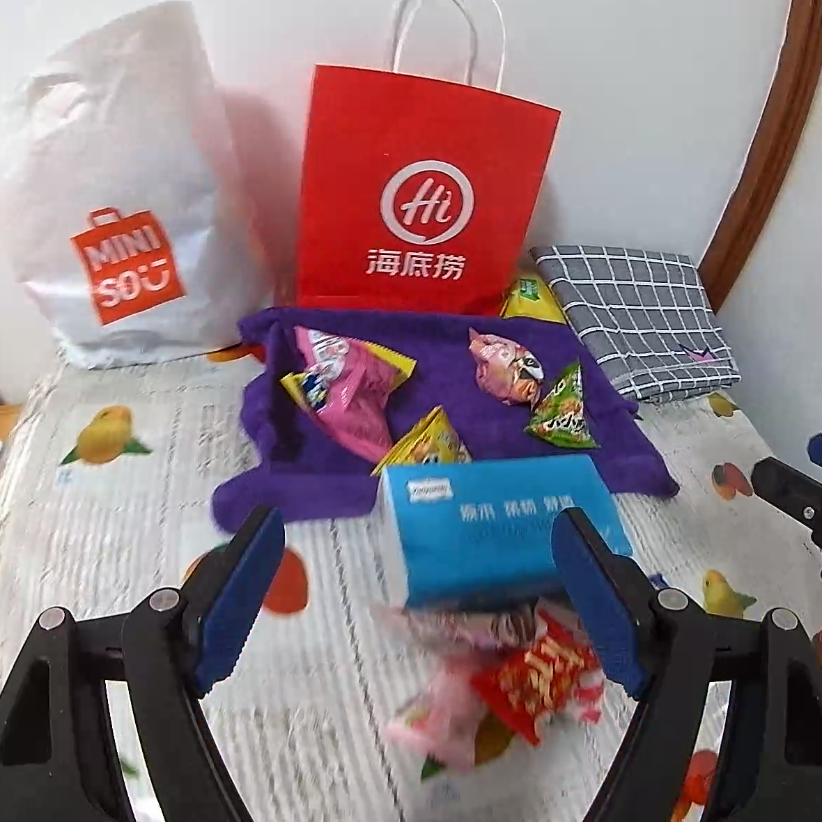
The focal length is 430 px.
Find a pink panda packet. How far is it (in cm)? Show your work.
Pixel: (346, 383)
Edges: (337, 443), (348, 338)
Size in the image = sqrt((348 - 337)^2 + (443 - 338)^2) = 106 px
Physical size: about 7.7 cm
Depth = focal length * physical size / size in the image = 430 * 7.7 / 106 = 31.2 cm
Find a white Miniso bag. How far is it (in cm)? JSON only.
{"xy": [110, 159], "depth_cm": 20.8}
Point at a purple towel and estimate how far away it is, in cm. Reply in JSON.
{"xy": [307, 477], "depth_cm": 26.5}
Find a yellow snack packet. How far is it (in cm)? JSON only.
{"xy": [528, 298], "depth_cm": 48.8}
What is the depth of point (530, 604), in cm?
24.6
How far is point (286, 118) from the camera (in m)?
0.349
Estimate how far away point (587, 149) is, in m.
0.449
